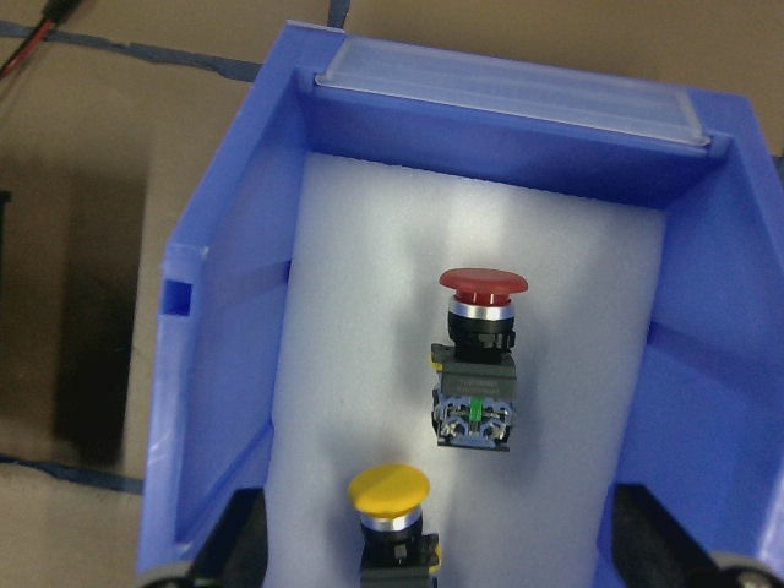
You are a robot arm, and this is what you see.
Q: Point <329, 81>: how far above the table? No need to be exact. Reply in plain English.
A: It's 69 millimeters up.
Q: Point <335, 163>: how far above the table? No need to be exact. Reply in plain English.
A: Its height is 31 millimeters.
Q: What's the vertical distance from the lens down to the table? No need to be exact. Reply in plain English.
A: The camera is at 303 millimeters.
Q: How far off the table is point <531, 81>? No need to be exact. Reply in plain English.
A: Its height is 56 millimeters.
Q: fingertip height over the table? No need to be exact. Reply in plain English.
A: I'd estimate 150 millimeters.
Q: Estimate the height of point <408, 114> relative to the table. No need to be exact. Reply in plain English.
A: Its height is 65 millimeters.
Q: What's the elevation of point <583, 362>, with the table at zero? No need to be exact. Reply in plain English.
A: Its height is 30 millimeters.
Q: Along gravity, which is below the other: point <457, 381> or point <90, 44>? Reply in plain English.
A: It's point <90, 44>.
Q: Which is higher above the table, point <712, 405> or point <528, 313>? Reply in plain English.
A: It's point <712, 405>.
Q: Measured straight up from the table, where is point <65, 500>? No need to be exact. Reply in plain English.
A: Its height is 0 millimeters.
